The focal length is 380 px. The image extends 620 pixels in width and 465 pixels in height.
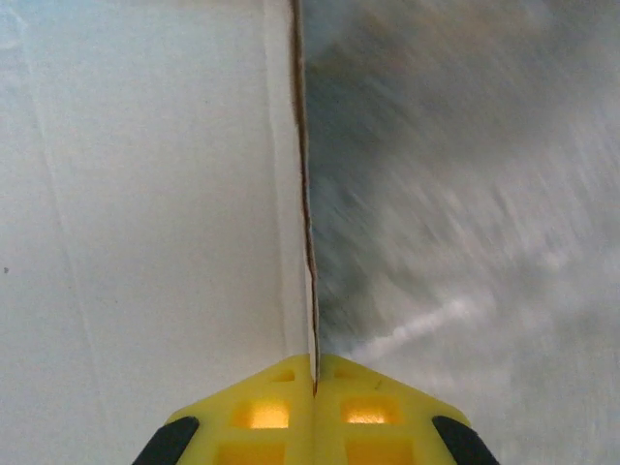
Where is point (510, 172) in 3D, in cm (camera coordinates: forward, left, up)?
(9.0, -4.7, 1.4)

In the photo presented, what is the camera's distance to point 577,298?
0.098 metres

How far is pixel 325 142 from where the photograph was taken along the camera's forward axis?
9.1 centimetres

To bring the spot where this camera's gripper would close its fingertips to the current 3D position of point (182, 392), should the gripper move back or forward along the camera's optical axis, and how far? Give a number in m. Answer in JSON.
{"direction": "forward", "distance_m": 0.023}

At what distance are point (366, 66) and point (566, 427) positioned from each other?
4.54 inches

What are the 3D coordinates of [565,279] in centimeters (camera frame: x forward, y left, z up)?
(9.6, -6.5, -1.2)

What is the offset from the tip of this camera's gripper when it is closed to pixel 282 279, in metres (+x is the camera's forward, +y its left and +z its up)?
(0.010, 0.009, 0.023)

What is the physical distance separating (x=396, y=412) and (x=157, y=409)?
0.085m

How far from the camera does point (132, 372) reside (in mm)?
115

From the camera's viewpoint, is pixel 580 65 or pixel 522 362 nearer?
pixel 580 65

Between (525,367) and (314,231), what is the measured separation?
7.0 centimetres

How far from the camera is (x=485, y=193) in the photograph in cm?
9.2

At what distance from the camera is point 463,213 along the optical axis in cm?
9.3

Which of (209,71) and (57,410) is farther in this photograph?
(57,410)

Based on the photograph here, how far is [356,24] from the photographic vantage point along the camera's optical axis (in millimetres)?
83

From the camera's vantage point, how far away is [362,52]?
0.085 meters

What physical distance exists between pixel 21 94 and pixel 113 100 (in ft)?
0.078

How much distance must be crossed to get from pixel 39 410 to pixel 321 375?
0.104 meters

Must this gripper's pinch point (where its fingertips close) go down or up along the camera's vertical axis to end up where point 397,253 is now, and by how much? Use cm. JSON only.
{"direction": "up", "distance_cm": 3.0}

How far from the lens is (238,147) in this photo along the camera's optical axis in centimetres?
9.3

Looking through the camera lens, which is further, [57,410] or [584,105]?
[57,410]

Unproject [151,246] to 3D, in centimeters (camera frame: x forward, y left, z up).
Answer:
(10.3, 4.3, -0.4)

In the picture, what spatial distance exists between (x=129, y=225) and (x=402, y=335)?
0.080m

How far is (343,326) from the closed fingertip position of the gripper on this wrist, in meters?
0.017

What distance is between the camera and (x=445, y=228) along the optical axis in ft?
0.311
